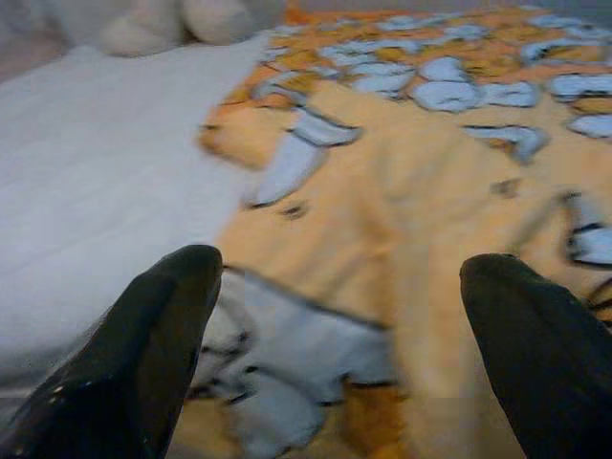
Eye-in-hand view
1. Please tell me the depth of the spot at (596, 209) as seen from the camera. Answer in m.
About 0.315 m.
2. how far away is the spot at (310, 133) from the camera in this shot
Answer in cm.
It's roughly 44.1 cm from the lens.
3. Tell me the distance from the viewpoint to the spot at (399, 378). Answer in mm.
Close to 339 mm.
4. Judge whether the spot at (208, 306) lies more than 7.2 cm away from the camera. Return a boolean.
True
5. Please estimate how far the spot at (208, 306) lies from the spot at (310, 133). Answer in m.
Straight line: 0.367 m.
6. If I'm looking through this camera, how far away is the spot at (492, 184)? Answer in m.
Approximately 0.352 m.
